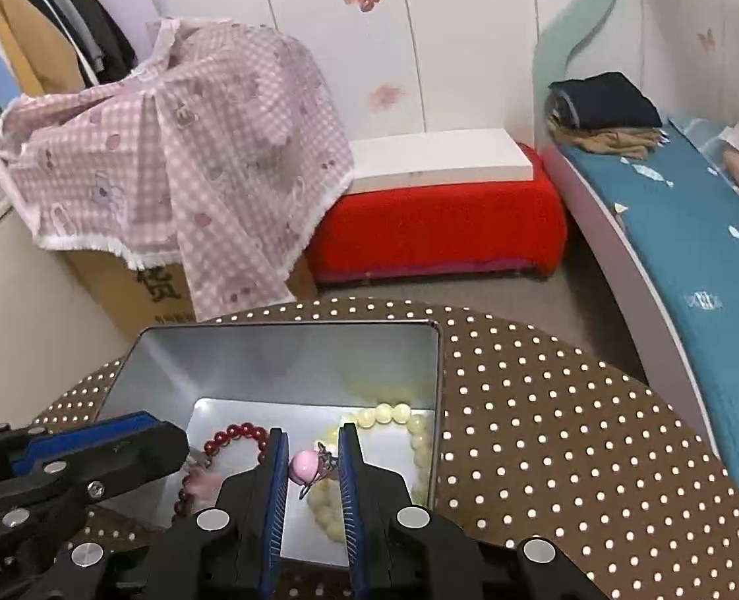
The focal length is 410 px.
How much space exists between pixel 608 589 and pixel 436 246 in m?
1.093

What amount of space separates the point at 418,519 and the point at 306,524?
0.113 meters

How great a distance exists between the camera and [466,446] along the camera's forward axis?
0.185 m

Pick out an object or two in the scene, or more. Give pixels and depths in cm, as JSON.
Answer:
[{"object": "metal tin", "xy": [291, 362], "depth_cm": 18.3}, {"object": "dotted tablecloth", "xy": [581, 500], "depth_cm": 15.4}, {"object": "pink bead earring", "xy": [307, 467], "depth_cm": 11.4}]

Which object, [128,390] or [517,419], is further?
[517,419]

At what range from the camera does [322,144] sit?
1.056m

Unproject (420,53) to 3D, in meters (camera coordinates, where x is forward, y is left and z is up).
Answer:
(1.108, -0.185, 0.776)

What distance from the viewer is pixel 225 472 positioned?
0.618 feet

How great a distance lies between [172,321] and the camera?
89.6 cm

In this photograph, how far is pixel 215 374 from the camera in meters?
0.199

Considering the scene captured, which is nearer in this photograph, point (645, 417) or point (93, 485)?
point (93, 485)

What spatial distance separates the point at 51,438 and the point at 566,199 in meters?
1.257

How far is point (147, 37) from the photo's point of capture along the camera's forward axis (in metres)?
0.948

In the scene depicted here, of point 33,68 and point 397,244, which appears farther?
point 397,244

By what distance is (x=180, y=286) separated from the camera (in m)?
0.808

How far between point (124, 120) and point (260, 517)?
2.203ft

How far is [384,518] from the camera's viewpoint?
78mm

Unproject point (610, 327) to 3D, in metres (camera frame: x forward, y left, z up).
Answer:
(1.080, -0.733, -0.059)
